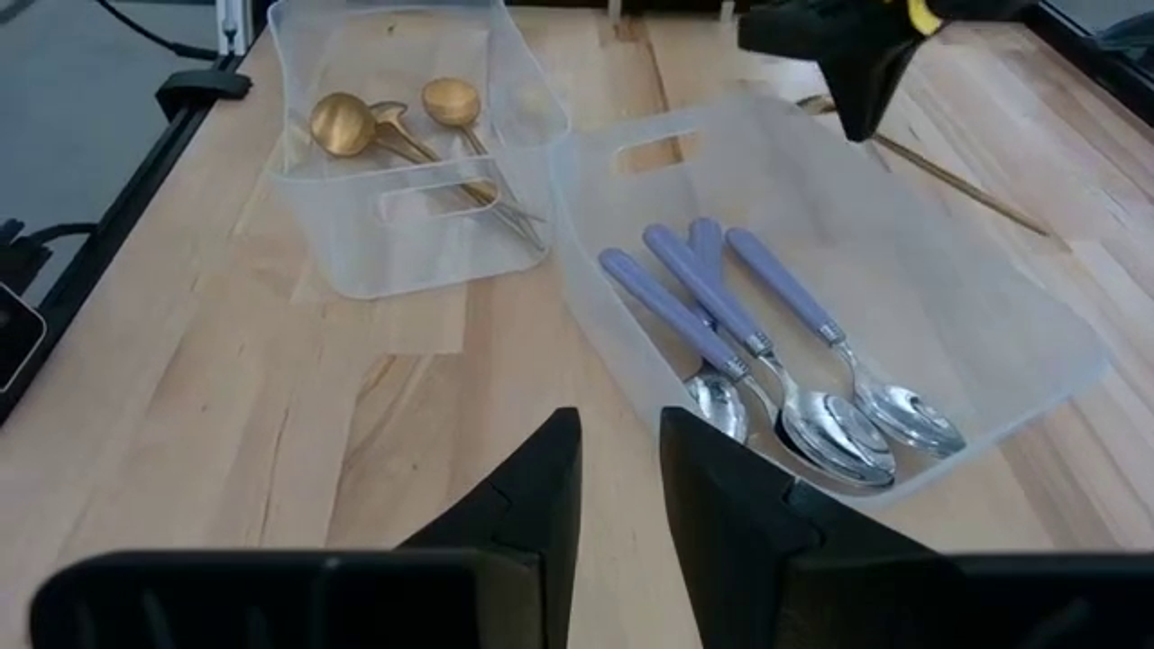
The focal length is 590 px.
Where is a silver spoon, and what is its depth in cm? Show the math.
Pixel: (898, 411)
Opposite edges: (739, 257), (947, 455)
Size in the image = sqrt((947 - 739)**2 + (455 - 257)**2) = 287 px
Actual size ~ 14.4 cm
Depth = focal length * actual size / size in the image = 590 * 14.4 / 287 = 29.6 cm
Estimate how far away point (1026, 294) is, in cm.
34.6
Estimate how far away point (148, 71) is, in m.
0.46
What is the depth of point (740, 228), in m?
0.37
